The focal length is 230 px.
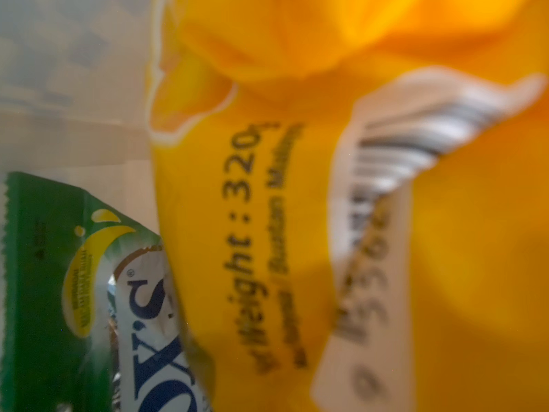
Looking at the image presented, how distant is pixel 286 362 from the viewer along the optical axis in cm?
9.2

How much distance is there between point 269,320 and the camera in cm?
9.2

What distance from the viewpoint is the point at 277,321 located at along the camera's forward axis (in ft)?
0.302

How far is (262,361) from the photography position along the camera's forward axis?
3.64 inches

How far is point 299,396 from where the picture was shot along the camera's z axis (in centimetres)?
5.9

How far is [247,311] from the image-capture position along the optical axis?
0.309 ft

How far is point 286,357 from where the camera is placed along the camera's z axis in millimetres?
91

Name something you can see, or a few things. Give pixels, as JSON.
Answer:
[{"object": "orange-yellow packet", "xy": [292, 214]}]
